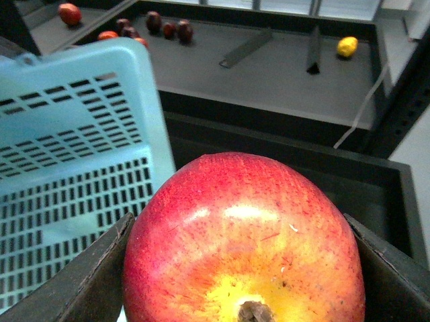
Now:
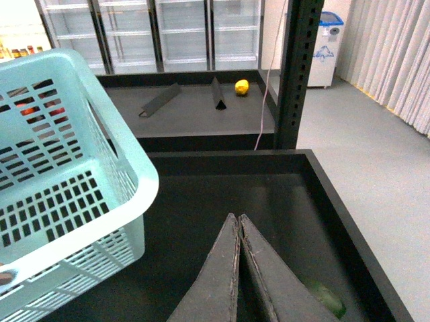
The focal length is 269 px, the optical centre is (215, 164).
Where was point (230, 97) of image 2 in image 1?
[328, 58]
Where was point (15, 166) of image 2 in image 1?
[77, 145]
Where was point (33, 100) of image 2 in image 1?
[95, 91]
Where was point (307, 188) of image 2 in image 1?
[386, 211]
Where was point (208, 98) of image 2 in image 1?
[301, 55]
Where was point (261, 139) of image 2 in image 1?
[350, 134]
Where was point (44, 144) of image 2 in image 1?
[104, 129]
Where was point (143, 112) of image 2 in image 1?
[224, 61]
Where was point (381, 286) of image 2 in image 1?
out of view
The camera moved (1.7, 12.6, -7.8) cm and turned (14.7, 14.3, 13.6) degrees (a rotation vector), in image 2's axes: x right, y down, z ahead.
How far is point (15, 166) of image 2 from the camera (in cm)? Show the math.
Same point in image 1: (77, 145)
Lens distortion: small
With the camera's turn undone = (77, 145) rotated by (-14.7, -14.3, -13.6) degrees = (-21, 268)
Shift in y = 268 - 166 = 102 px
Pixels from centre = 268 - 164 = 104 px
Depth = (focal length × move down - pixels from centre × move ahead) / shift = (269 × 12.6 - 104 × (-7.8)) / 102 = (3389.4 - (-811.2)) / 102 = 4200.6 / 102 = 41.2 cm
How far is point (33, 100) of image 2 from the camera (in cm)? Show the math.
Same point in image 1: (95, 91)
Lens distortion: small
With the camera's turn undone = (95, 91) rotated by (-14.7, -14.3, -13.6) degrees = (-1, 198)
Shift in y = 198 - 100 = 98 px
Pixels from centre = 198 - 164 = 34 px
Depth = (focal length × move down - pixels from centre × move ahead) / shift = (269 × 12.6 - 34 × (-7.8)) / 98 = (3389.4 - (-265.2)) / 98 = 3654.6 / 98 = 37.3 cm
